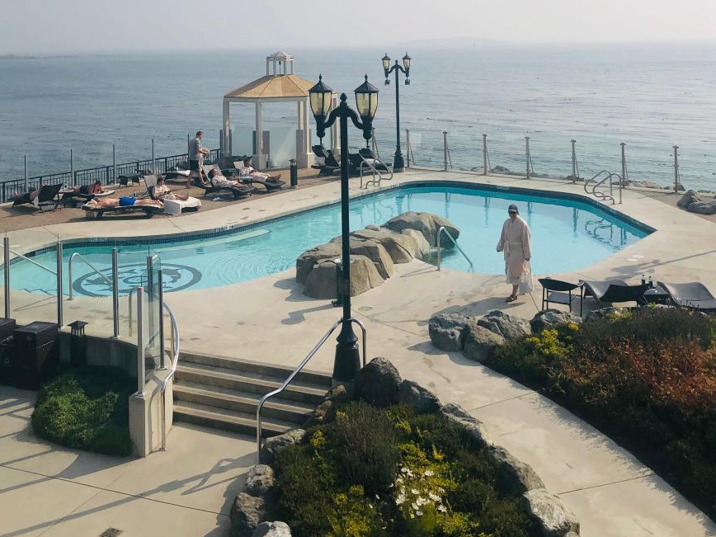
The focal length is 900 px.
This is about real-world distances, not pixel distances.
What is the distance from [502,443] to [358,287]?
6.43m

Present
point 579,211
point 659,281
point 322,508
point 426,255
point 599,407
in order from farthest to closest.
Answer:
1. point 579,211
2. point 426,255
3. point 659,281
4. point 599,407
5. point 322,508

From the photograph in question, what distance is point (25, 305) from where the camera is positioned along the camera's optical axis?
44.3 feet

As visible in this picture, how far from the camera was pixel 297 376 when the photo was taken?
1207 centimetres

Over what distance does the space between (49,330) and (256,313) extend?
134 inches

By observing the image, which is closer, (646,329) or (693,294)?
(646,329)

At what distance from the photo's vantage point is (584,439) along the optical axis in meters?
10.0

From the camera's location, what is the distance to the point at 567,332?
41.3 feet

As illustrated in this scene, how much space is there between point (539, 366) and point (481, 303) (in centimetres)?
392

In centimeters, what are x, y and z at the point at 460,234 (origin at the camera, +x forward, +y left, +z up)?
(2344, -269, 89)

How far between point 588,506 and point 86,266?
961cm

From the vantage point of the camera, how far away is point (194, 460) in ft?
35.1

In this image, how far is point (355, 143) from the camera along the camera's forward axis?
6684cm

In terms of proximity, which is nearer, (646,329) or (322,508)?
(322,508)

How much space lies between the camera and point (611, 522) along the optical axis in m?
8.40

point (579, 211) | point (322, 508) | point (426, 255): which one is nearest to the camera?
point (322, 508)

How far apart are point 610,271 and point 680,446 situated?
8.57 m

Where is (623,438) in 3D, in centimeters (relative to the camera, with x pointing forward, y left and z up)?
(1001, -297, -190)

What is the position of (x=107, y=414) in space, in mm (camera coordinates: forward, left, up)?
(11420, 3170, -1849)

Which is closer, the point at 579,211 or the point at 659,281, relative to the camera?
the point at 659,281

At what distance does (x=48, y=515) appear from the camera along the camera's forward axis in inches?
373

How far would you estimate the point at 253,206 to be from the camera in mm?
24414

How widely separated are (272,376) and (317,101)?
378 cm
